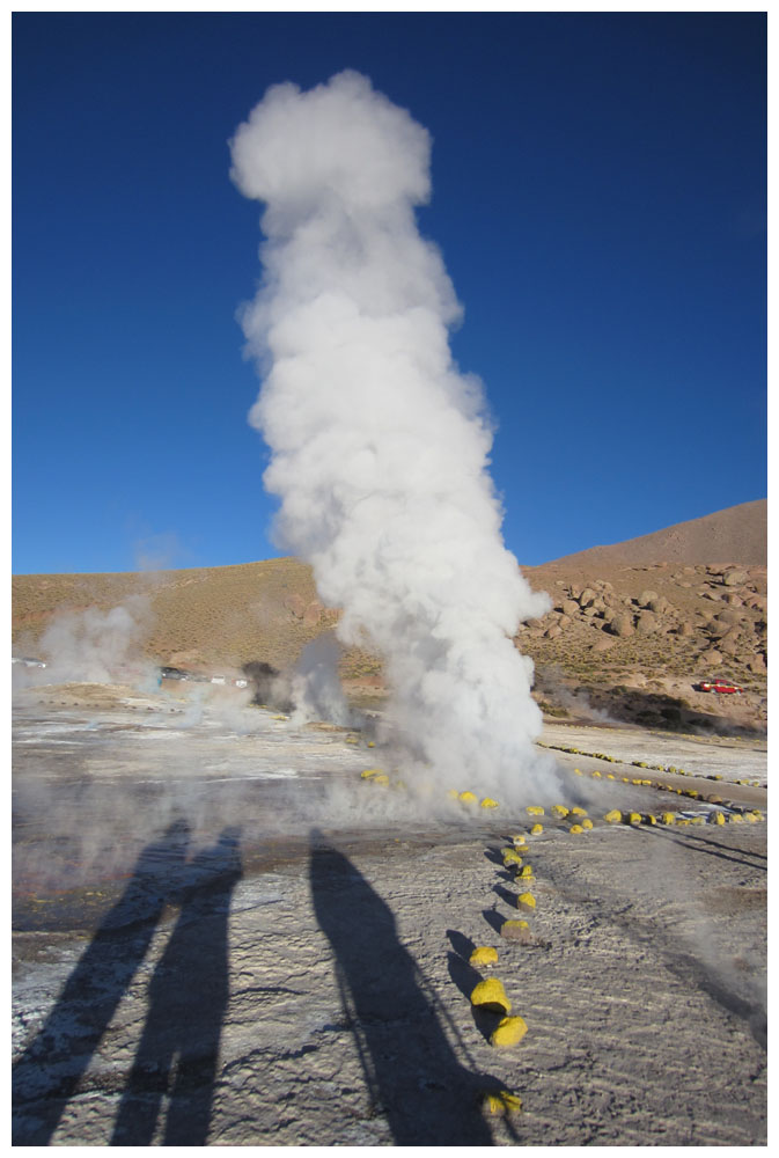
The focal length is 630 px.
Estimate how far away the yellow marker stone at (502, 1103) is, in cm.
330.3
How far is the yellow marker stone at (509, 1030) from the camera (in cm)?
389.8
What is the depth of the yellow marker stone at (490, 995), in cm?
428.9
